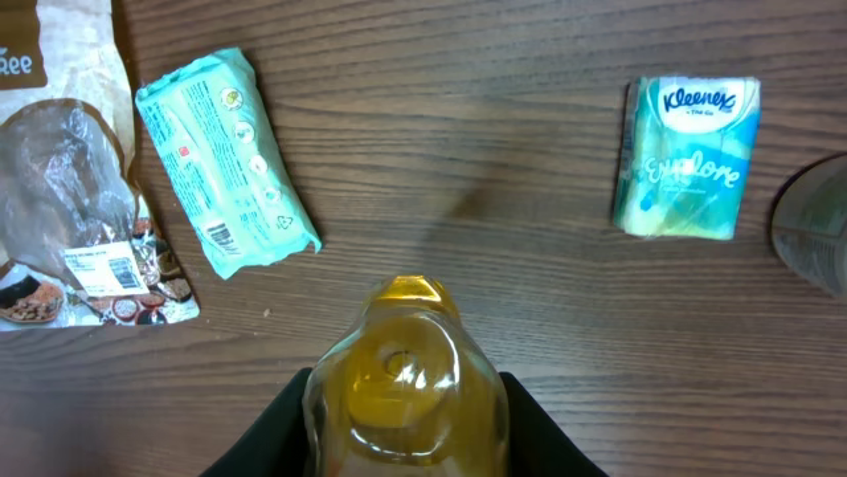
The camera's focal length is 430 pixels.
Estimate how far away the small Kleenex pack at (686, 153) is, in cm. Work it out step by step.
True span ~ 7.3 cm
Edges: (676, 237), (696, 79)
Apparent span = sqrt((696 - 676)**2 + (237 - 79)**2) = 159 px
Distance from the camera = focal length * true span / apparent span = 430 * 7.3 / 159 = 19.7 cm
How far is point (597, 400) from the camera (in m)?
0.269
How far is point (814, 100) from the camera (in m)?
0.205
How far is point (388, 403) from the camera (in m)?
0.072
